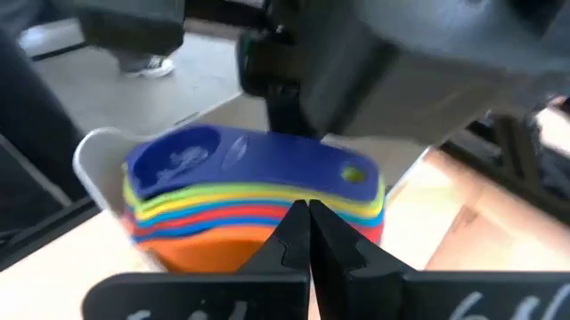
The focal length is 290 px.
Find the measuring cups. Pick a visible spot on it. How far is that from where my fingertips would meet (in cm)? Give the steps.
Where the fingertips would meet: at (310, 211), depth ≈ 10.9 cm
Measuring cups: at (250, 188), depth ≈ 13.0 cm
Forward = object depth - fingertip depth = 13.0 - 10.9 = 2.1 cm
Right of the fingertips ≈ -2.5 cm
Down from the fingertips ≈ -0.7 cm
Total distance = sqrt(forward^2 + right^2 + down^2) = sqrt(2.1^2 + (-2.5)^2 + (-0.7)^2) = 3.3 cm
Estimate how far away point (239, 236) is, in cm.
12.8
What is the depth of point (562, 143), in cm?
30.3
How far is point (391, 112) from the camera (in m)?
0.068
